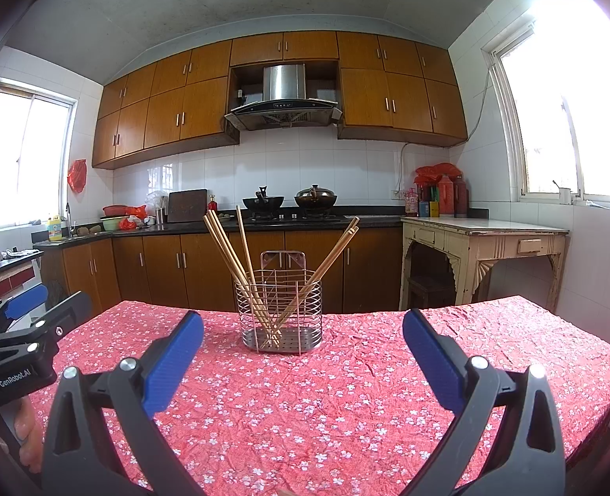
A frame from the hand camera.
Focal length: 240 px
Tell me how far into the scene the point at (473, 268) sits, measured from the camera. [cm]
72.8 cm
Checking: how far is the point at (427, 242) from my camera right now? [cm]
108.9 cm
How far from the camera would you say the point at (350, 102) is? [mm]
1539 mm
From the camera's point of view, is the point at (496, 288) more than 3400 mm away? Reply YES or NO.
NO
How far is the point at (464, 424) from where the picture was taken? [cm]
4.1 cm
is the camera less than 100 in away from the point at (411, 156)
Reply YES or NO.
YES
